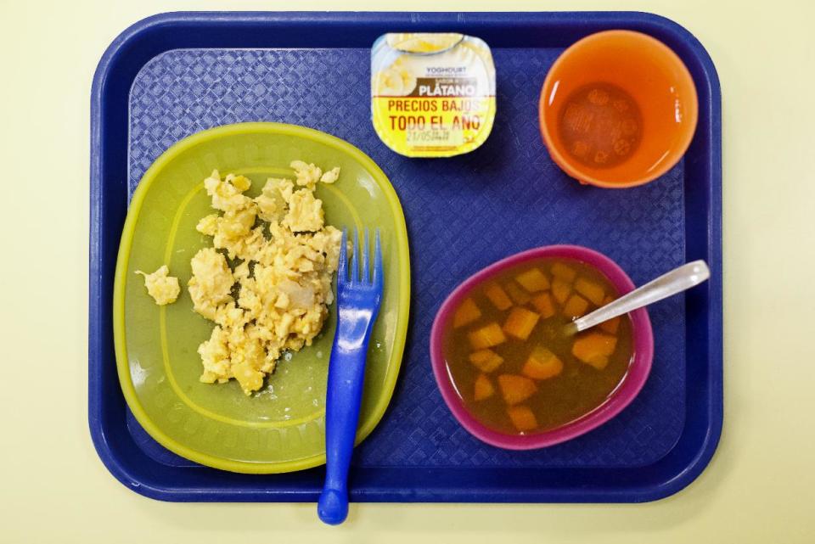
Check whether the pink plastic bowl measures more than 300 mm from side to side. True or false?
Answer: false
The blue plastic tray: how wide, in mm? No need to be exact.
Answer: 382
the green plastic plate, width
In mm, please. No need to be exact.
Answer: 161
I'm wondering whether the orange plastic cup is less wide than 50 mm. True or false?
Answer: false
